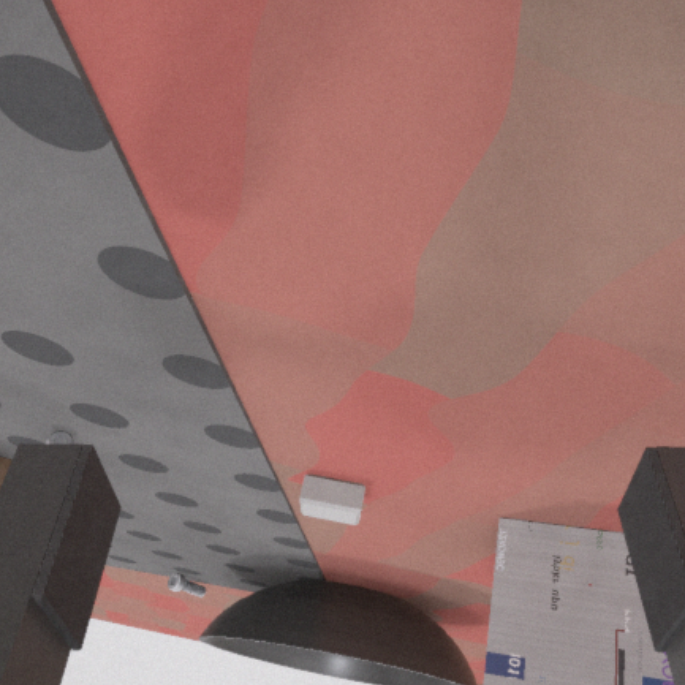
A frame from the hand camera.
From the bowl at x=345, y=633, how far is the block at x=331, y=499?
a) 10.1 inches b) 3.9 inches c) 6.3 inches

c

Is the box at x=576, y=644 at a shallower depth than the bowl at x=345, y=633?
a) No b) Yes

b

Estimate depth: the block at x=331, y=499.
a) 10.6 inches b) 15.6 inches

a

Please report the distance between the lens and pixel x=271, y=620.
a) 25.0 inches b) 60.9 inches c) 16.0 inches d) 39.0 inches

c

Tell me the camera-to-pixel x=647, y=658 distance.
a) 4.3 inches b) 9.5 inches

b

